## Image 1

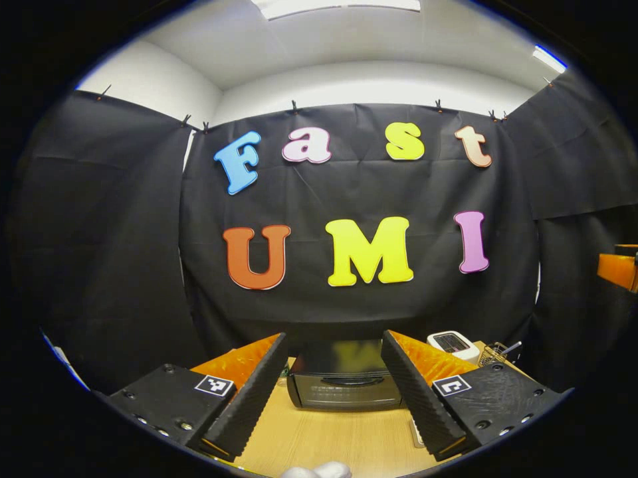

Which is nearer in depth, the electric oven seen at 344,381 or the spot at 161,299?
The electric oven seen at 344,381.
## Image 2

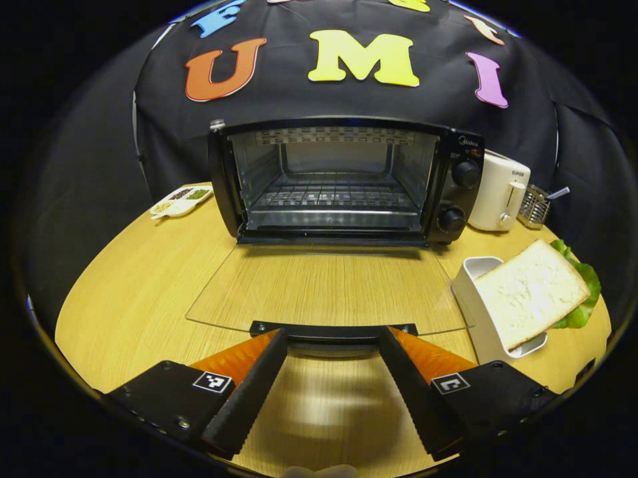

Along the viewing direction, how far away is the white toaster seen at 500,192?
24.4 centimeters.
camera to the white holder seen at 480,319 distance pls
14.0 centimeters.
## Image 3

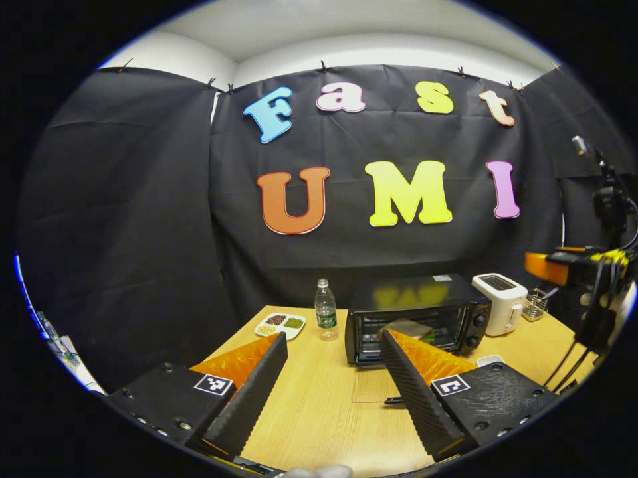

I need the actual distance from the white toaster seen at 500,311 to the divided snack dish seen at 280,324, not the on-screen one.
64.8 centimeters.
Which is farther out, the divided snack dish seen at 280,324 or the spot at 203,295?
The spot at 203,295.
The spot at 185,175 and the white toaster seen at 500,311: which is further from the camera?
The spot at 185,175.
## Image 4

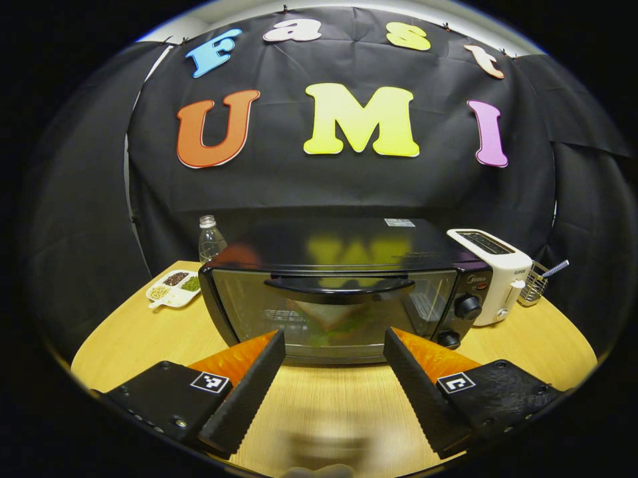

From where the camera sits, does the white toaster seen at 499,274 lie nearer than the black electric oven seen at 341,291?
No.
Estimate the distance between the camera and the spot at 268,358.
10.7 centimeters.
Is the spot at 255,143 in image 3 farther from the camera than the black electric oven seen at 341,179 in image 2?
Yes.
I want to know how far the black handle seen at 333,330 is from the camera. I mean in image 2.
14.4 centimeters.
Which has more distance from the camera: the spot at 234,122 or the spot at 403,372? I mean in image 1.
The spot at 234,122.
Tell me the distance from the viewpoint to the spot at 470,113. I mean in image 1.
73.1 centimeters.
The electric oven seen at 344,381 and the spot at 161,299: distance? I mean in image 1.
81.0 centimeters.
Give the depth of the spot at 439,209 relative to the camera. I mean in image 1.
77.1 centimeters.
